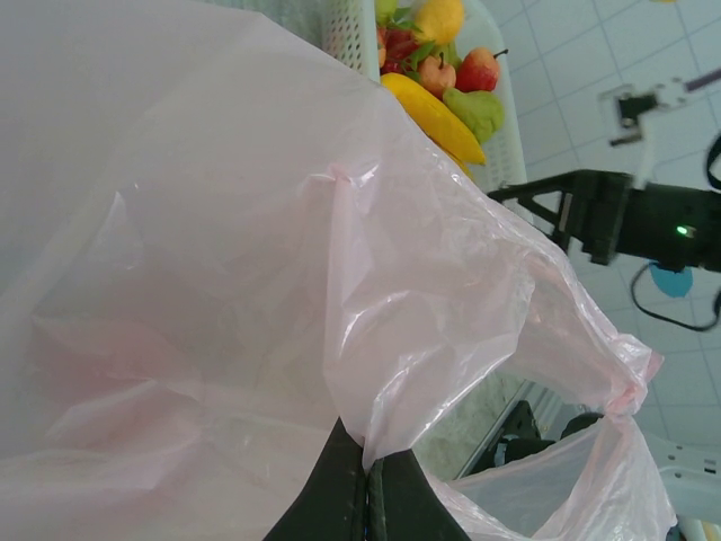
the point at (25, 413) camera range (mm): 234
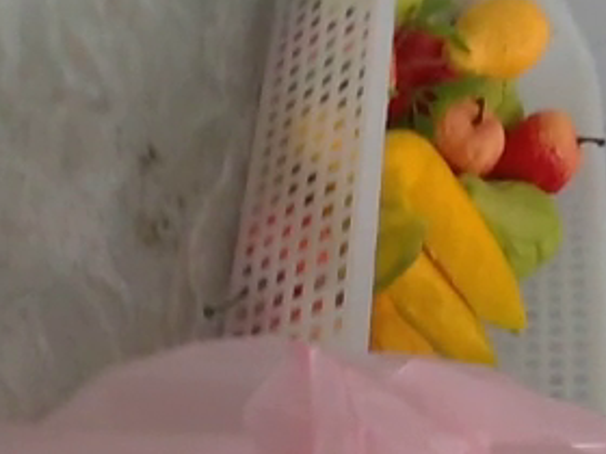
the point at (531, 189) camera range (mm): 509
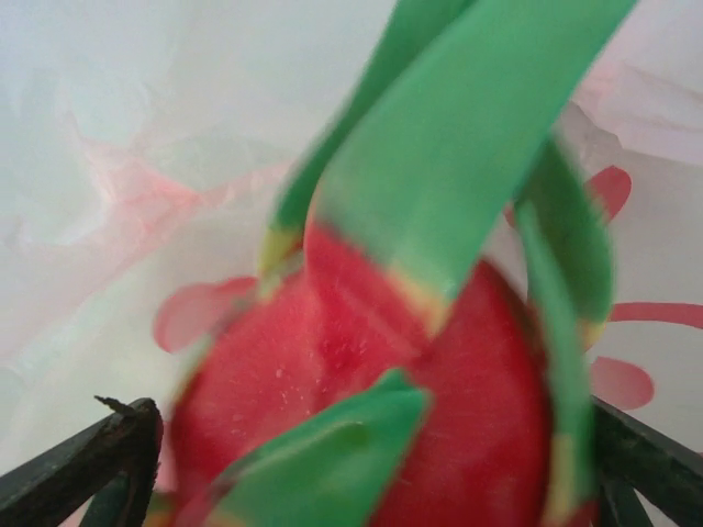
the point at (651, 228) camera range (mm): 183
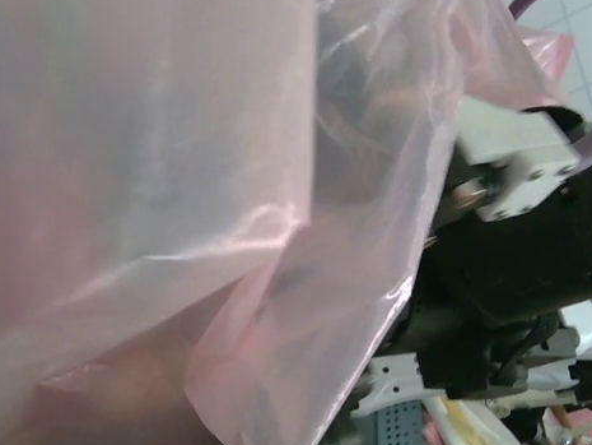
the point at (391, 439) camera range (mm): 778
